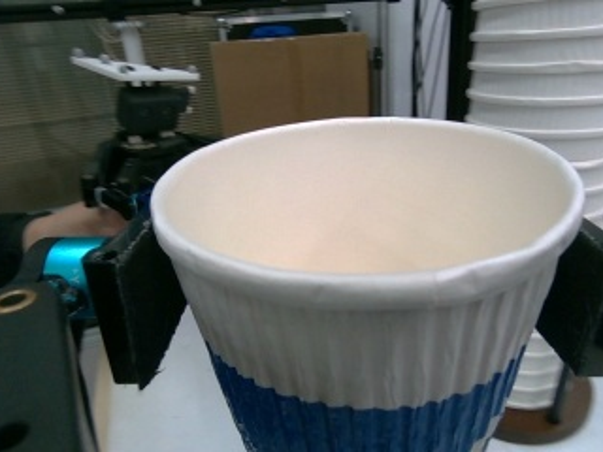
I want to know how far point <259, 413> is from the camera. [cm] Just the number.
7.0

Who's farther from the camera here, point <602, 204> or point <112, 294>?
point <602, 204>

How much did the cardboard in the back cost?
Can't tell from the photo.

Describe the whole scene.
A white ribbed paper cup with a blue band is held between two black gripper fingers in the foreground, and it looks empty. Behind it on the right is a tall stack of white ribbed cups. On the left are a black device with a white top, part of someone's arm and a shiny teal part, with a brown cardboard panel or box further back.

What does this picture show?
A gripper holds a white and blue paper cup above a white surface, with a stack of white cups and some equipment behind it.

Given point <48, 40> and the cup @ <366, 283>, return the one farther from the camera.
point <48, 40>

